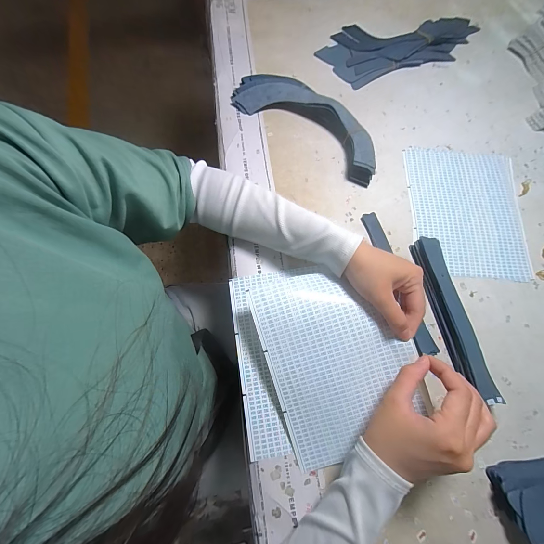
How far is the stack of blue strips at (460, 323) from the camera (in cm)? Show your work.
Endpoints: (420, 237), (489, 406)
True size ≈ 22.2 cm
Size in the image = √((489 − 420)² + (406 − 237)²) = 183 px
Focal length ≈ 280 px
Depth = focal length × true size ÷ size in the image = 280 × 22.2 ÷ 183 = 34.0 cm
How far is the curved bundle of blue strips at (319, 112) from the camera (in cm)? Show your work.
Endpoints: (241, 79), (375, 163)
True size ≈ 23.9 cm
Size in the image = √((375 − 241)² + (163 − 79)²) = 158 px
Depth = focal length × true size ÷ size in the image = 280 × 23.9 ÷ 158 = 42.4 cm
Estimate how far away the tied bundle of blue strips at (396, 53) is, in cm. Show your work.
Endpoints: (324, 62), (468, 20)
True size ≈ 26.6 cm
Size in the image = √((468 − 324)² + (62 − 20)²) = 150 px
Depth = focal length × true size ÷ size in the image = 280 × 26.6 ÷ 150 = 49.7 cm
